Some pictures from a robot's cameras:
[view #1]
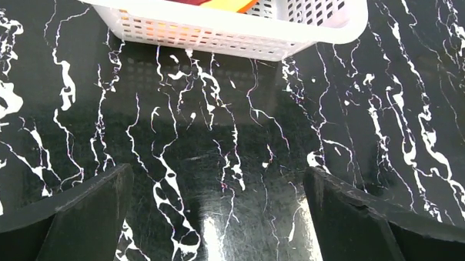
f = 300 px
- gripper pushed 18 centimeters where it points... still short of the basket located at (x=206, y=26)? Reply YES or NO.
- NO.
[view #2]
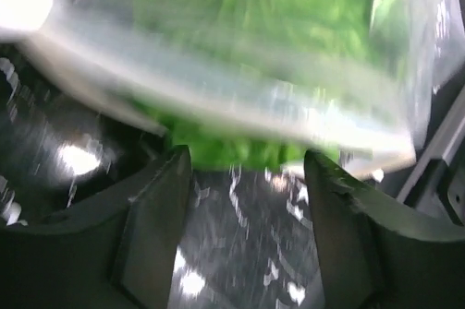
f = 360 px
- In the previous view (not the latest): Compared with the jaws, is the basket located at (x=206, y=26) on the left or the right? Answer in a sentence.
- The lateral correction needed for the basket located at (x=206, y=26) is to the left.
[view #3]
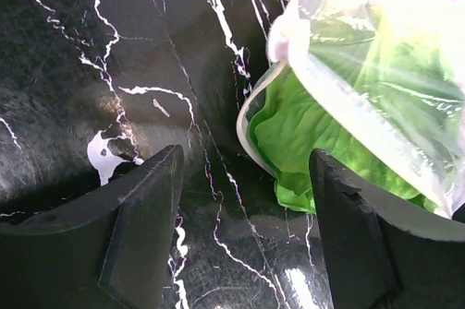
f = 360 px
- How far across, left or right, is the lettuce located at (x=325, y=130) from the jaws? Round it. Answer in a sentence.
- Relative to the jaws, the side-to-side position of the lettuce located at (x=325, y=130) is 4 centimeters to the right.
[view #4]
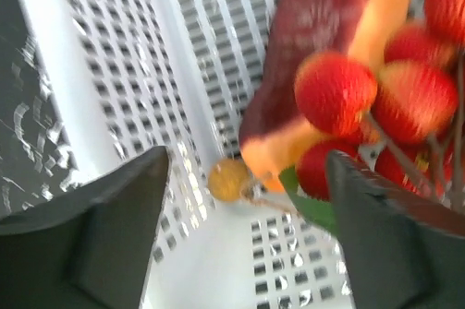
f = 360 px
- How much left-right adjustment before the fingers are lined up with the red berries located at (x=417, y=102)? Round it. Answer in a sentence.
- Lining my fingers up with the red berries located at (x=417, y=102) takes a sideways move of 7 centimeters to the right.
